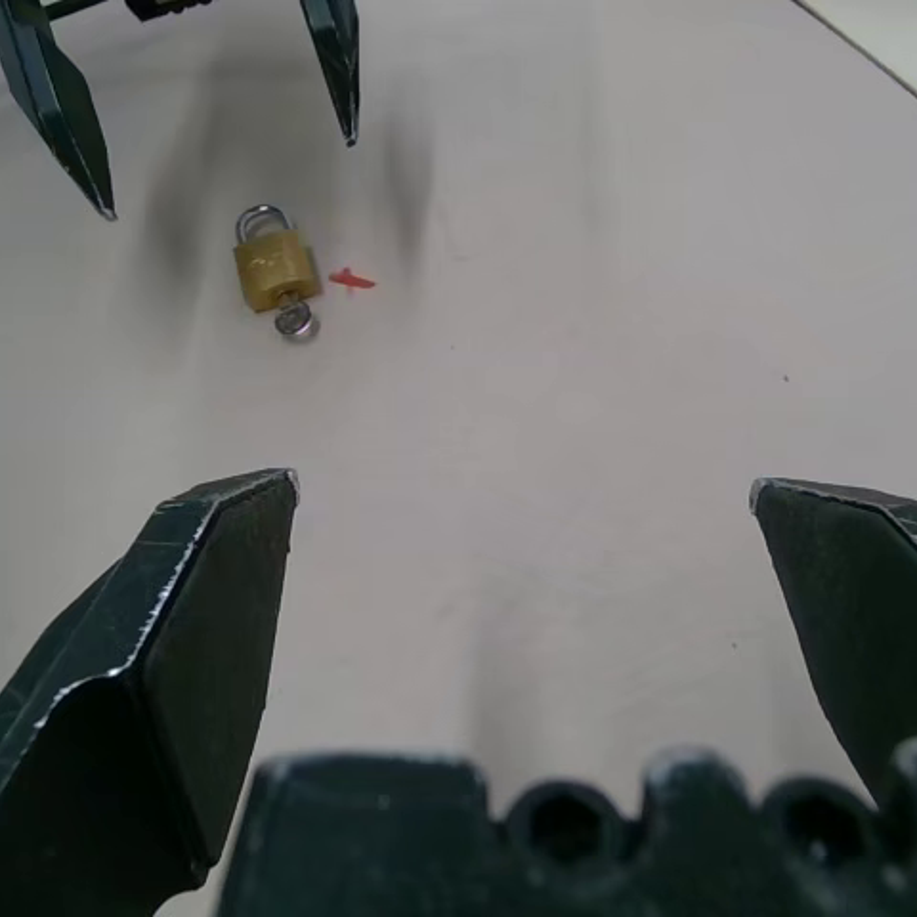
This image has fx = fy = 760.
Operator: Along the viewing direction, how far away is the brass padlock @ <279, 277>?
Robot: About 242 millimeters
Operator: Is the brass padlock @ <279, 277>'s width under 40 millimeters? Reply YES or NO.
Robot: YES
